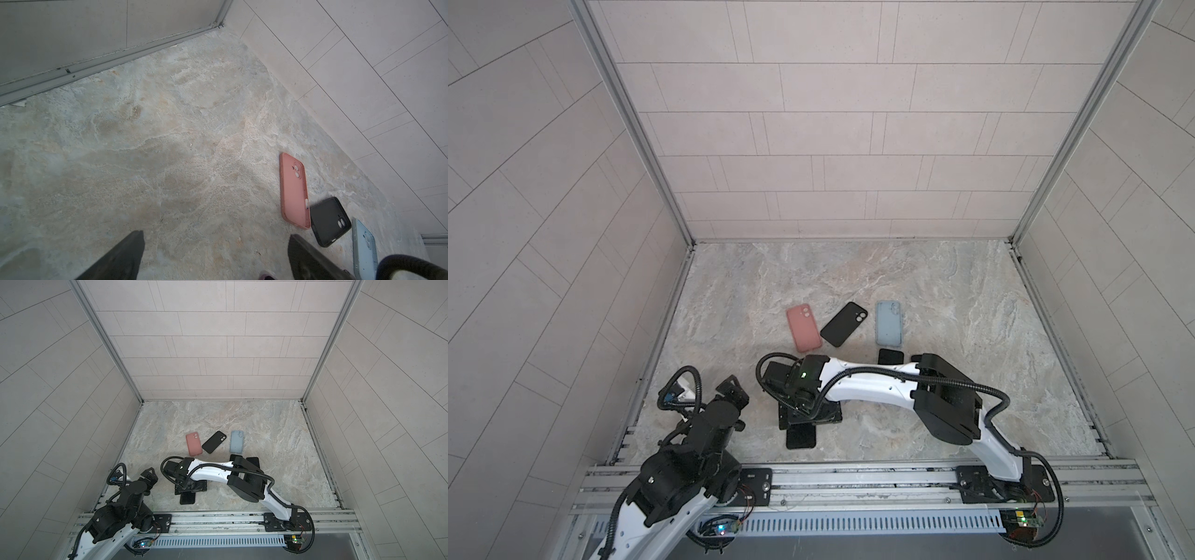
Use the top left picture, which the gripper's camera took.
**Question:** Am I, at my fingertips, closer than 50 centimetres to the pink case at pixel (293,191)? Write 1 for yes and 0 for no.
**Answer:** 1

